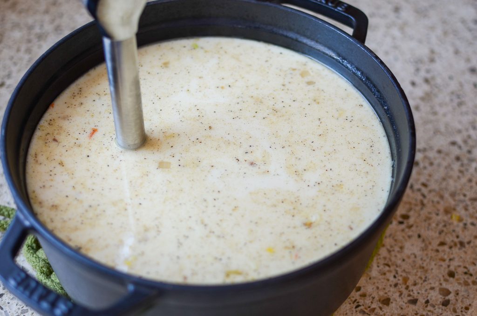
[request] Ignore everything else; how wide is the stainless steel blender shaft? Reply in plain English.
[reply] Edge to edge, the stainless steel blender shaft spans 0.7 inches.
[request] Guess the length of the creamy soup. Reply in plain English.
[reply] End to end, the creamy soup spans about 9.9 inches.
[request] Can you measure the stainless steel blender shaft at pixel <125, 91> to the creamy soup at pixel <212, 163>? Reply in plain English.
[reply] The stainless steel blender shaft at pixel <125, 91> and the creamy soup at pixel <212, 163> are 3.3 inches apart.
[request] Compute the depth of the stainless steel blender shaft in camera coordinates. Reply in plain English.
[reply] The stainless steel blender shaft sits 20.6 inches from the camera.
